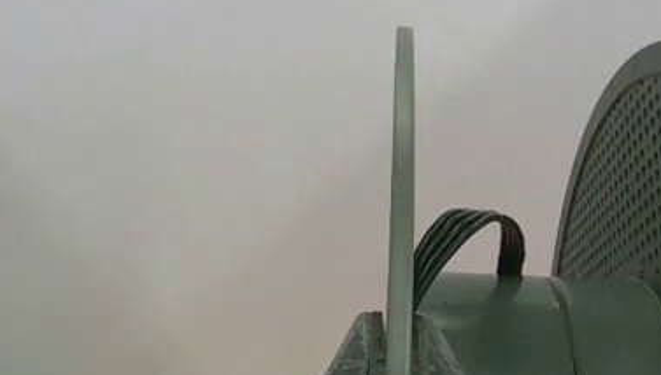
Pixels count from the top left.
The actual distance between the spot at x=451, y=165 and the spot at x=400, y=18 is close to 16.7 cm.
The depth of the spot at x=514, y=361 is 16.3 cm.
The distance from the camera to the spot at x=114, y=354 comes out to 73.4 cm.
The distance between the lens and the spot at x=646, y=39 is 74.1 cm.
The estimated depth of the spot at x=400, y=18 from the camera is 64.7 cm.
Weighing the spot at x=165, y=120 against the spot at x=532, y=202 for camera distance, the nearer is the spot at x=165, y=120.
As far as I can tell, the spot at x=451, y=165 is 74.6 cm from the camera.
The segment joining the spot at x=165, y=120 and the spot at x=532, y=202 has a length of 39.9 cm.
